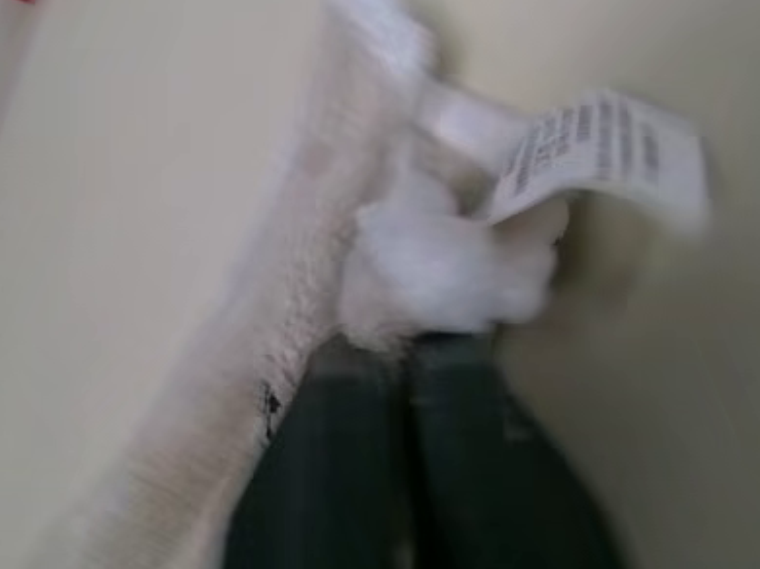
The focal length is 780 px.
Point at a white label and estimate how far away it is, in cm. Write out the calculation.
Position in the image: (612, 145)
Opposite edges: (516, 155), (704, 164)
Span in the image = sqrt((704 - 516)^2 + (164 - 155)^2) = 188 px
Real span: about 2.1 cm
Distance = focal length * real span / span in the image = 780 * 2.1 / 188 = 8.7 cm
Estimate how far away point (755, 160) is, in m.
0.080
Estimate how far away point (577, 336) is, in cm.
9.0
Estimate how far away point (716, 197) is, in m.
0.082
